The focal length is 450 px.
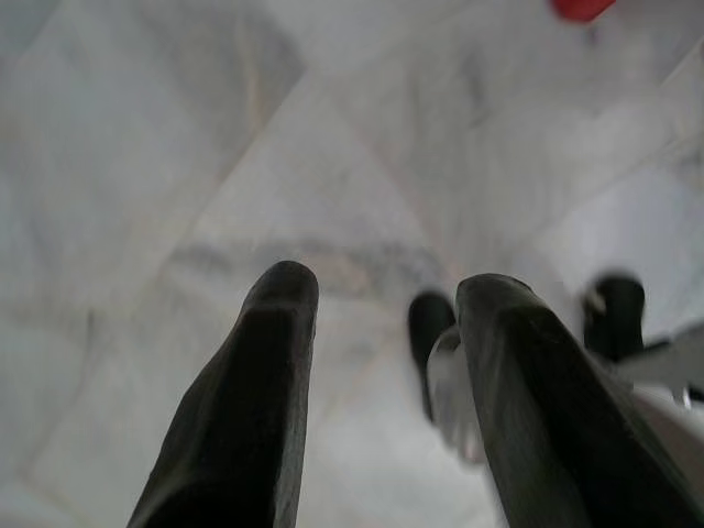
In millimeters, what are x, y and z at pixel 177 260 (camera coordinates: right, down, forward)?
(-254, -4, 645)

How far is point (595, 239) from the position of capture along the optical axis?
0.631 metres

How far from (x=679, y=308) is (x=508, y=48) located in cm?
44.2

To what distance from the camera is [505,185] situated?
0.627 metres

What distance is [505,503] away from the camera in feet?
0.246

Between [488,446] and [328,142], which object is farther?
[328,142]

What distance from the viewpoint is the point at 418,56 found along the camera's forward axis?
618mm

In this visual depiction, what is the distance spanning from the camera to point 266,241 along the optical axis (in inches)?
25.12

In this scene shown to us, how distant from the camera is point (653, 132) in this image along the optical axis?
0.622m

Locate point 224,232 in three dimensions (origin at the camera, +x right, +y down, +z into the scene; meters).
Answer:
(-0.184, -0.043, 0.639)

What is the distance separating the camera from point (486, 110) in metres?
0.621

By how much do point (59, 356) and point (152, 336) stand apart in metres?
0.143

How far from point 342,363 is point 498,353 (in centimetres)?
58.5

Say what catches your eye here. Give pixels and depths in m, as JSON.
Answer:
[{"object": "pale marble floor", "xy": [166, 166], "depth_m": 0.636}]

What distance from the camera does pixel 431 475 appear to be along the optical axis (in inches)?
25.70

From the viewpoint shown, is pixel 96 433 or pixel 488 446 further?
pixel 96 433

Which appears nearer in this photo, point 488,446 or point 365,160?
point 488,446

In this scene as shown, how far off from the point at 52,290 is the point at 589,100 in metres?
0.812
